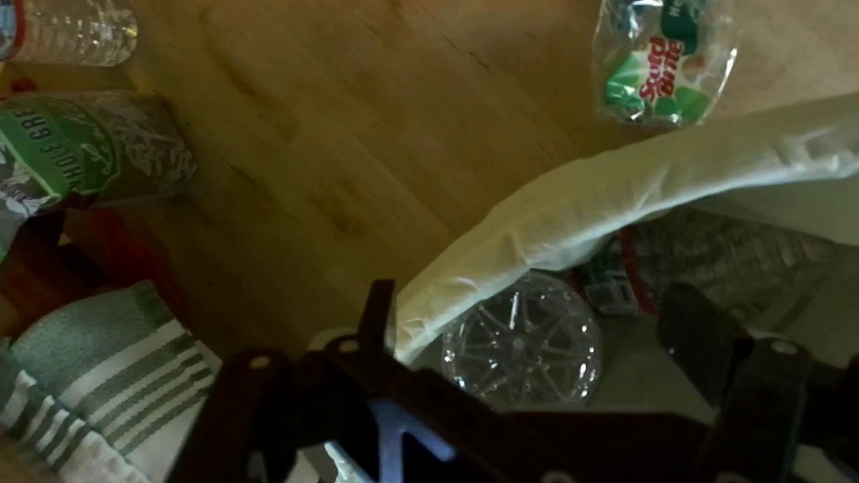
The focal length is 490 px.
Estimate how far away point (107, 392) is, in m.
0.324
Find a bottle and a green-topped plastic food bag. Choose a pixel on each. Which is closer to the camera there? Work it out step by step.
Bottle: at (78, 32), depth ≈ 36.8 cm
Green-topped plastic food bag: at (663, 39), depth ≈ 30.0 cm
Compare the depths: 30.0 < 36.8
Closer: green-topped plastic food bag
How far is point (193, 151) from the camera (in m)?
0.439
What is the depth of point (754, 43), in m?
0.303
